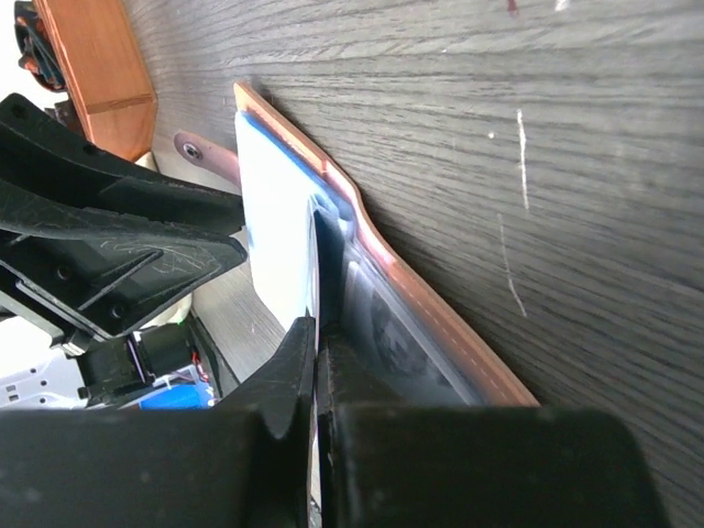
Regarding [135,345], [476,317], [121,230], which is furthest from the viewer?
[135,345]

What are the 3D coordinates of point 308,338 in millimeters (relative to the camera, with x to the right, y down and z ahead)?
(-11, 19, 120)

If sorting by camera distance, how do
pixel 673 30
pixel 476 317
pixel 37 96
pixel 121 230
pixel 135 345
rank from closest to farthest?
pixel 673 30, pixel 476 317, pixel 121 230, pixel 135 345, pixel 37 96

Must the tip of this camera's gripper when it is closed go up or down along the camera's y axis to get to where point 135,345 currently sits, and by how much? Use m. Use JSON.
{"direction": "down", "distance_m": 0.081}

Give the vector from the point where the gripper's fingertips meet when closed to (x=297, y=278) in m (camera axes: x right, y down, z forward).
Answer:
(-0.010, -0.014, 0.037)

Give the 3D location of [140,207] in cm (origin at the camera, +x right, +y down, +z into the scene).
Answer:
(-9.6, -2.6, 21.1)

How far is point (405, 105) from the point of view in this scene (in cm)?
10.2

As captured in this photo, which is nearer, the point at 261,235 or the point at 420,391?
the point at 420,391

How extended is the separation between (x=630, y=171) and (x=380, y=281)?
0.218 ft

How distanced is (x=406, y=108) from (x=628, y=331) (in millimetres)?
60

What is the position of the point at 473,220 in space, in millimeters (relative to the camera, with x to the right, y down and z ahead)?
(24, -9, 96)

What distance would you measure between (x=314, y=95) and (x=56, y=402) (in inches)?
20.43

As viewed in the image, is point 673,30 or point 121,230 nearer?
point 673,30

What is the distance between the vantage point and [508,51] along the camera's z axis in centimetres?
7.7

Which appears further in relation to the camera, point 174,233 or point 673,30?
point 174,233

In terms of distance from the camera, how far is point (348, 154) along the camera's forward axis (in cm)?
13.0

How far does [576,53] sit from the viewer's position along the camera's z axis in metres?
0.067

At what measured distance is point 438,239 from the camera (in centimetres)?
10.8

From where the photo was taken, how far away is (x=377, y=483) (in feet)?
0.101

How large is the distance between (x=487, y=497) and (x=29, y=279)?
8.28 inches

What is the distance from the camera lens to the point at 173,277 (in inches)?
8.19

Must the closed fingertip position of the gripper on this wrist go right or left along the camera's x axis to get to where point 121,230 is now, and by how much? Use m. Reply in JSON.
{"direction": "left", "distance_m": 0.081}

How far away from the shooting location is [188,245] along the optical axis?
19.5 cm

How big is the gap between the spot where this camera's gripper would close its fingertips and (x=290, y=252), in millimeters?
41

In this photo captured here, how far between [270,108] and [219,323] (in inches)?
12.19

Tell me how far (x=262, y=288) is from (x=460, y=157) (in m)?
0.145

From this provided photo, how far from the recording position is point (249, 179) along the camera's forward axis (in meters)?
0.188
